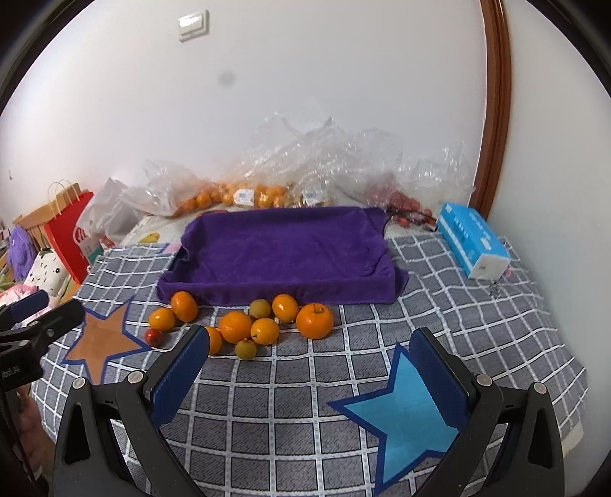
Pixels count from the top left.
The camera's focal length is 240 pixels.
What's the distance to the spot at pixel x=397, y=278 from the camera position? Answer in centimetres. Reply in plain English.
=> In this image, the depth of the spot at pixel x=397, y=278 is roughly 32.7 cm.
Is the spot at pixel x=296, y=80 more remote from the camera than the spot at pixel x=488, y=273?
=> yes
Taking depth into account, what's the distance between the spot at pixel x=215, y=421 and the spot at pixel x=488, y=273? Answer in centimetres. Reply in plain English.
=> The estimated distance from the spot at pixel x=488, y=273 to the spot at pixel x=215, y=421 is 43.8 cm.
